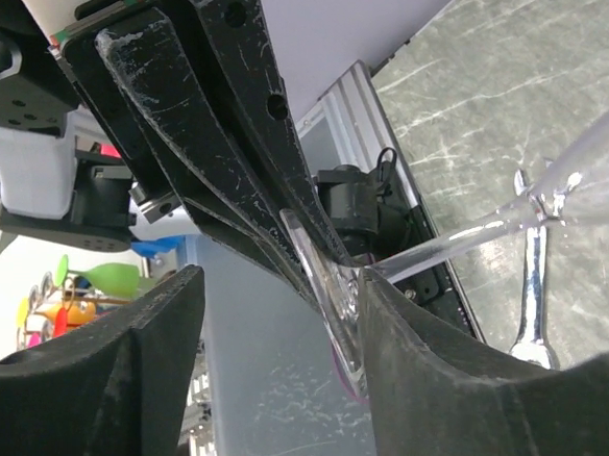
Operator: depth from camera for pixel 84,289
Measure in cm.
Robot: ~104.4 cm
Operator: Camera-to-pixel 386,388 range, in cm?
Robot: ~10.1 cm
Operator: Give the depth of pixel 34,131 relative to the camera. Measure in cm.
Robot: ~28.0 cm
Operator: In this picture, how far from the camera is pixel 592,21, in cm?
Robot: ~46.1 cm
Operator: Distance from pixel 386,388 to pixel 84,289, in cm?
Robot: ~108.7 cm
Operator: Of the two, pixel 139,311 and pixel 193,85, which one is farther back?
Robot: Pixel 193,85
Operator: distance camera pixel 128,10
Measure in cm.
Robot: ~13.1 cm
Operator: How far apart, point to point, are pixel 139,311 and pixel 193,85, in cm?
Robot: ~7.5 cm
